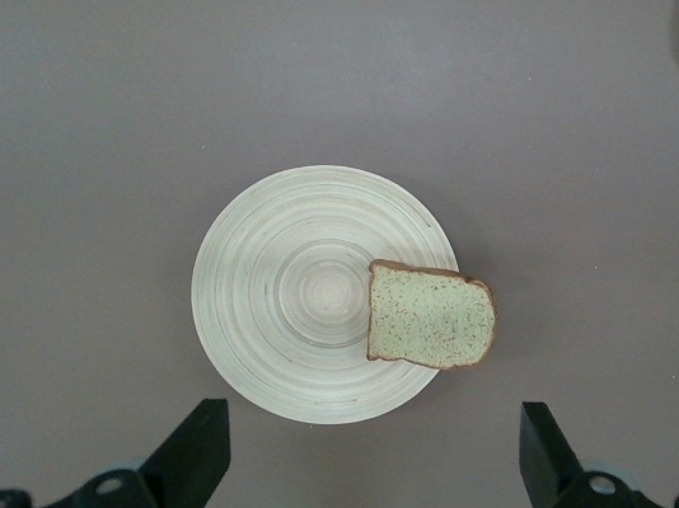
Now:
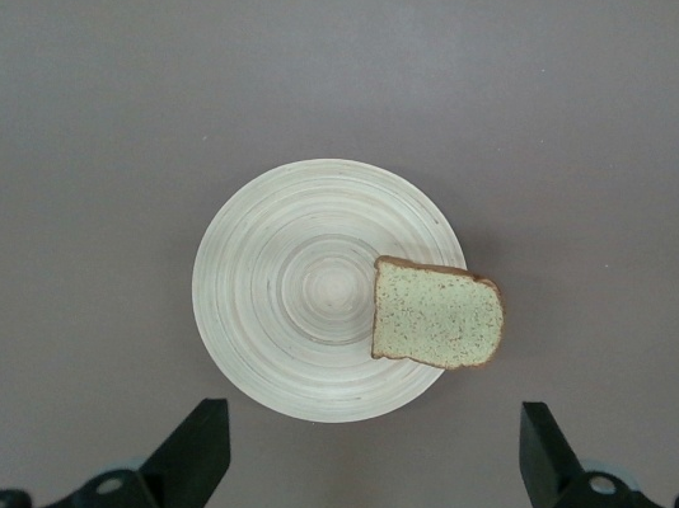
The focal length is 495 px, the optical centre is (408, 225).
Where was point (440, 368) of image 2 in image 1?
[434, 369]
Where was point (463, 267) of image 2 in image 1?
[455, 269]
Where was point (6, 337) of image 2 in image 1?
[10, 343]
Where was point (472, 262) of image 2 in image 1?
[464, 264]
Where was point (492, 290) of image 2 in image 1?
[484, 290]
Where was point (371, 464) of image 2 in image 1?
[369, 466]
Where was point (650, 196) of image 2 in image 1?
[636, 198]
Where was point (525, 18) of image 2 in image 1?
[511, 29]
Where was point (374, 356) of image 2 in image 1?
[370, 358]
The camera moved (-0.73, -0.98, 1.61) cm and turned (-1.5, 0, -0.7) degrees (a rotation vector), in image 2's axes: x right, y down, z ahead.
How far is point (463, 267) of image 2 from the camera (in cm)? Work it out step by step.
Match in image 1: (455, 269)
Lens distortion: small
With the camera's turn undone = (455, 269) rotated by (1.5, 0, 0.7) degrees = (454, 257)
Parallax in y = 257 - 267 = -10 px
Pixels from centre = 257 - 225 = 32 px
Depth = (focal length × move down - pixels from centre × move ahead) / parallax = (495 × (-0.98) - 32 × 1.61) / (-10) = (-485.1 - 51.52) / (-10) = -536.62 / (-10) = 53.7 cm
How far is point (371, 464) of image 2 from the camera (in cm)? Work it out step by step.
Match in image 1: (369, 466)
Lens distortion: small
With the camera's turn undone = (369, 466) rotated by (1.5, 0, 0.7) degrees = (367, 450)
Parallax in y = 450 - 464 = -14 px
Pixels from centre = 450 - 225 = 225 px
Depth = (focal length × move down - pixels from centre × move ahead) / parallax = (495 × (-0.98) - 225 × 1.61) / (-14) = (-485.1 - 362.25) / (-14) = -847.35 / (-14) = 60.5 cm
